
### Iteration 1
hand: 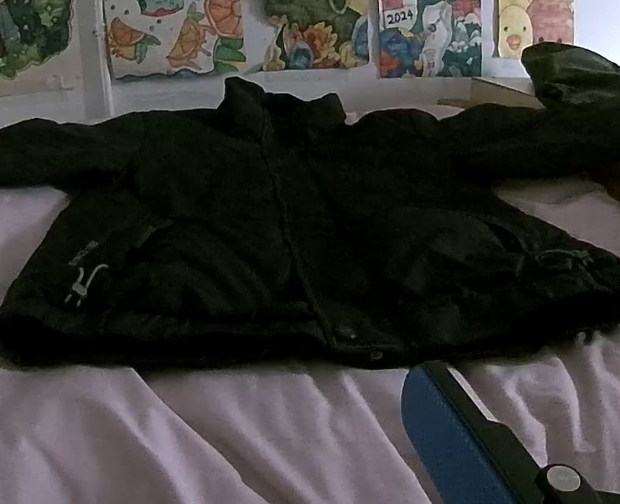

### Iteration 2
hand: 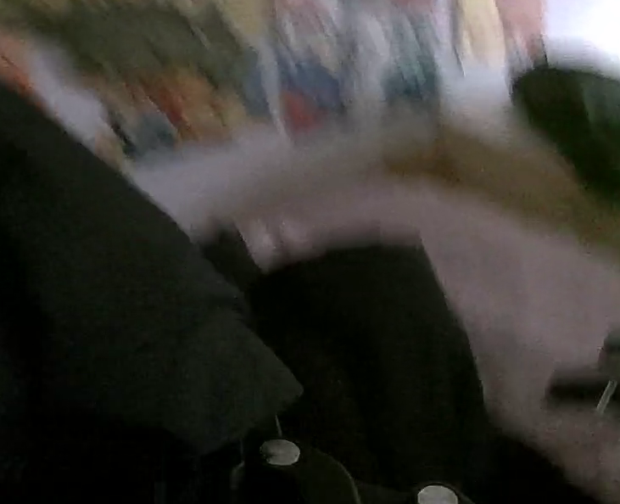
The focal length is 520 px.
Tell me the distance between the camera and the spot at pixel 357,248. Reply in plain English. Maybe 44.8 cm.
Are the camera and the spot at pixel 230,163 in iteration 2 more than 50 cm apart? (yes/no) yes
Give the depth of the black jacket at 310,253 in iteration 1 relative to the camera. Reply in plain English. About 43.3 cm.
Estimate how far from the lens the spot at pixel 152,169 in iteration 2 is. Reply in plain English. I'd estimate 55.9 cm.
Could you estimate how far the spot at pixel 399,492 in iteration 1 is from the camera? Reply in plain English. Its depth is about 22.4 cm.
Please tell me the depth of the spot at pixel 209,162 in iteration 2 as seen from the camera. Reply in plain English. Depth: 59.2 cm.
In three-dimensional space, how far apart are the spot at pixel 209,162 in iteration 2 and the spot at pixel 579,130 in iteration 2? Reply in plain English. Somewhere around 43.2 cm.
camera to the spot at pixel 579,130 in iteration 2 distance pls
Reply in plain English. Roughly 51.7 cm.
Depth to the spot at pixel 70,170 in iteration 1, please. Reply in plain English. Roughly 56.3 cm.
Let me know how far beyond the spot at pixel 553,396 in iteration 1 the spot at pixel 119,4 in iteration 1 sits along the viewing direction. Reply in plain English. Close to 56.0 cm.
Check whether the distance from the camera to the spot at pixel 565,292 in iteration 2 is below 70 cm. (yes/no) yes
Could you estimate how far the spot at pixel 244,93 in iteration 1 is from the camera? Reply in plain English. The camera is 82.5 cm from the spot at pixel 244,93 in iteration 1.
